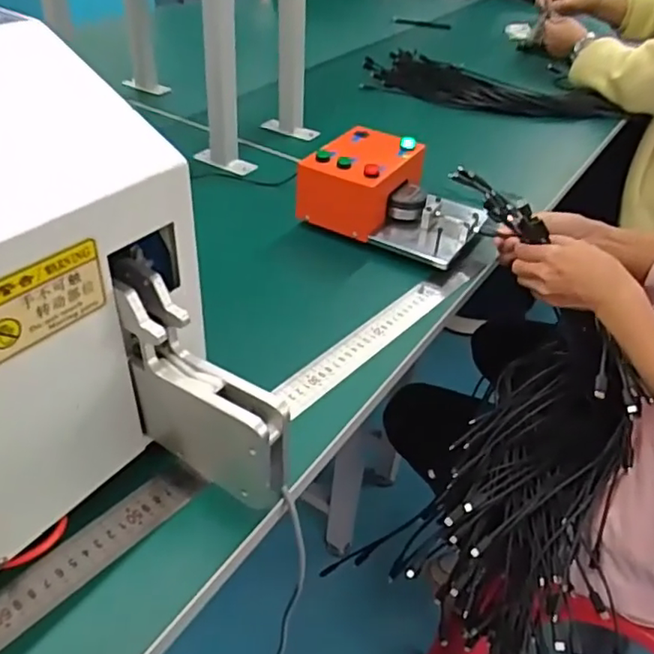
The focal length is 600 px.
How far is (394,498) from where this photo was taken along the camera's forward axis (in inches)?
55.79

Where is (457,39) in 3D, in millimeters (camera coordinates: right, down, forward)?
(362, -799, 1673)

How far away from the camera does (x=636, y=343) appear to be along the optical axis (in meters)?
0.594

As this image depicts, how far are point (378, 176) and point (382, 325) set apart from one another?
198 mm

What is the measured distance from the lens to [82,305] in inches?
14.32

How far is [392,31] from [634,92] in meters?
0.672

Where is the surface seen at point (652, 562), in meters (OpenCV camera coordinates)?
(0.346, 0.250, 0.641)

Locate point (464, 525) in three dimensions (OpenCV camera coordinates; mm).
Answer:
(157, 227, 688)

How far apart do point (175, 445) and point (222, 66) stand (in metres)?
0.602

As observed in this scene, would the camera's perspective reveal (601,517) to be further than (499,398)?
No

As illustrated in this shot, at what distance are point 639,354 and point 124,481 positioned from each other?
1.605 ft

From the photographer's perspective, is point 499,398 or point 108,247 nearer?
point 108,247

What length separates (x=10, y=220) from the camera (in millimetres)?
313

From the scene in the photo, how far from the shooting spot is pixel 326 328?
706 mm

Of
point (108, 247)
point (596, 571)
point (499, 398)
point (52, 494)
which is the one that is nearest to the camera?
point (108, 247)

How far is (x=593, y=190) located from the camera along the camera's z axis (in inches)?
52.25

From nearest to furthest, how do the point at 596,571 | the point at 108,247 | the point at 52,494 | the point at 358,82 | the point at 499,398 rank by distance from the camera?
the point at 108,247
the point at 52,494
the point at 596,571
the point at 499,398
the point at 358,82

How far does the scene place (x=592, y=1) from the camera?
1.573 m

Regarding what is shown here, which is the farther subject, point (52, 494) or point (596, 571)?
point (596, 571)

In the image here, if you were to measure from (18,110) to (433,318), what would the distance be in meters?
0.440

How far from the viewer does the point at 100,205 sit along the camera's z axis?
0.343 meters

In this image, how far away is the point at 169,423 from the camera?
45.1 centimetres

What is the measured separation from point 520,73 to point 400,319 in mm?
1152
